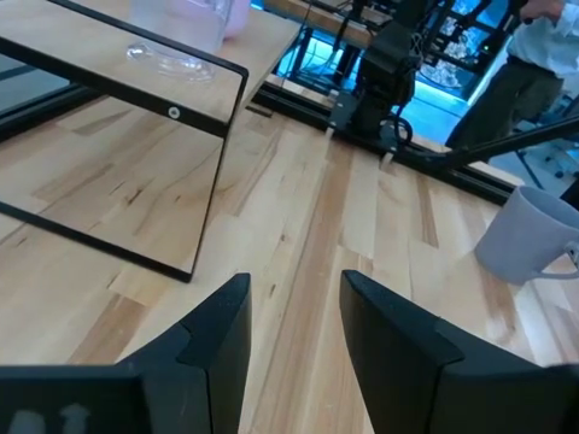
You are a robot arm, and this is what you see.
**The spot at pixel (x=30, y=351) closer than 4 inches to the lens?**
No.

**Between the spot at pixel (x=209, y=338) and the spot at pixel (x=326, y=59), which is at greater depth?**
The spot at pixel (x=326, y=59) is deeper.

**What is the distance between the spot at pixel (x=281, y=224) and the spot at pixel (x=209, y=338), measured point to point?**
14.8 inches or so.

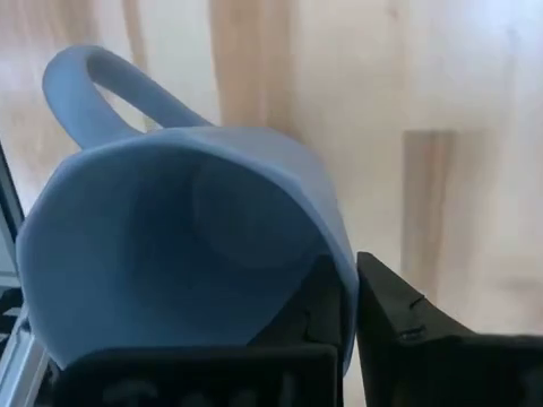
**The spot at pixel (x=5, y=223) closer than 14 inches to the lens?**
Yes.

**Between the spot at pixel (x=162, y=63) and the spot at pixel (x=441, y=131), which is at greater depth?**
The spot at pixel (x=162, y=63) is deeper.

**What is the distance between the spot at pixel (x=441, y=131) and the spot at pixel (x=194, y=91), measured point to point?**
4.7 inches or so.

